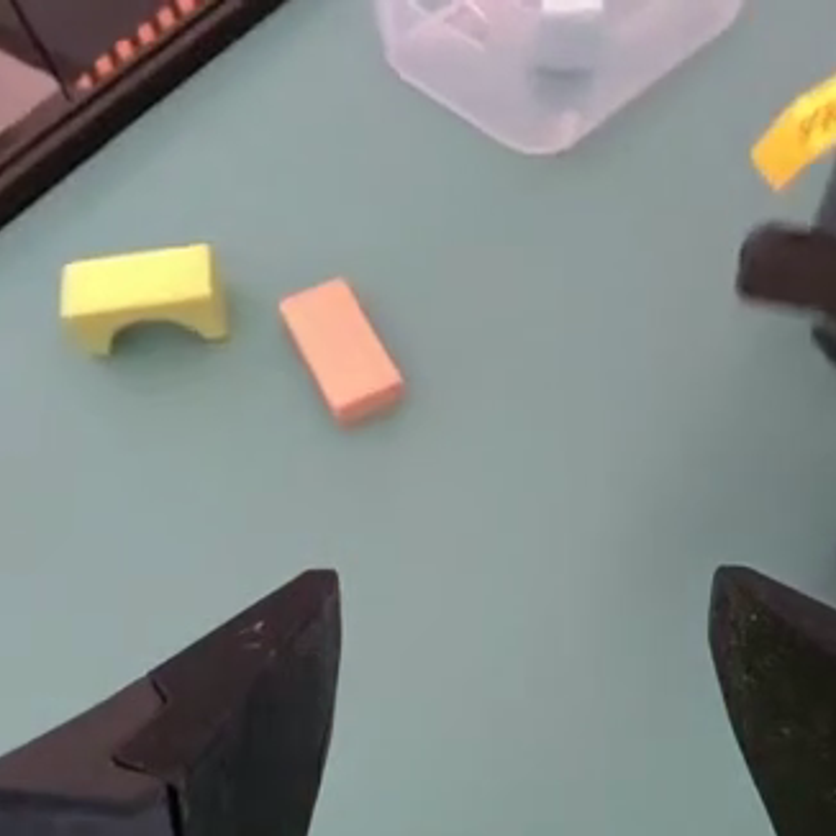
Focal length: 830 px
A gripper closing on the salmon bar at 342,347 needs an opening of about 0.031 m.
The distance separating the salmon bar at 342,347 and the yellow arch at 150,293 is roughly 0.080 m.
